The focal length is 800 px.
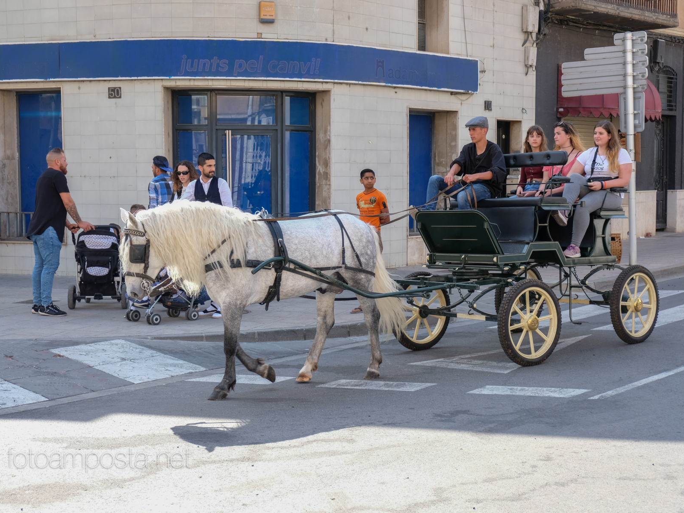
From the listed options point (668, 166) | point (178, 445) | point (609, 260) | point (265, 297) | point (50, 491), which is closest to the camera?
point (50, 491)

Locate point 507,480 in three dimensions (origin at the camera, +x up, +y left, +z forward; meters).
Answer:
(-1.21, -0.89, 4.32)

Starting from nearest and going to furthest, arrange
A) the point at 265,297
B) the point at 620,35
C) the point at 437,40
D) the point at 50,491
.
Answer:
the point at 50,491, the point at 265,297, the point at 620,35, the point at 437,40

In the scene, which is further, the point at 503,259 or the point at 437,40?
the point at 437,40

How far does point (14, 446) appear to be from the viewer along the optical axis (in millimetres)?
5121

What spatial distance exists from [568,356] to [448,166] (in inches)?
343

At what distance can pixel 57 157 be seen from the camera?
1005cm

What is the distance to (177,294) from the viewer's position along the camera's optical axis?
978 cm

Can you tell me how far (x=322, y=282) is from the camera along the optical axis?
670cm

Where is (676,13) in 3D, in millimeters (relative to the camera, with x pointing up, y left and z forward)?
(6324, -8693, 20781)

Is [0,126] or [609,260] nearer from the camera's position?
[609,260]

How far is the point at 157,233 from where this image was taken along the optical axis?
19.2ft

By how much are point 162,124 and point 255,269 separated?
7864 millimetres

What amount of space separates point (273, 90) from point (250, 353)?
682cm

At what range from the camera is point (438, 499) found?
4.05 m

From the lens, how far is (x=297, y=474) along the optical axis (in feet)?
14.7

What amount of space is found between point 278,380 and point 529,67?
40.9 ft

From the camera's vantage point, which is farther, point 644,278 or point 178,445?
point 644,278

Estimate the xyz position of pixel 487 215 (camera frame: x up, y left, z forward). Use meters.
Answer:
(0.40, -1.43, 7.87)

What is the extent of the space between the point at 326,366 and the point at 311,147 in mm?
7395

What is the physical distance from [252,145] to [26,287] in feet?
14.3

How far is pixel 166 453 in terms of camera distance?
16.0 ft

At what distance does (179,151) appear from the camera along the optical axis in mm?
13923
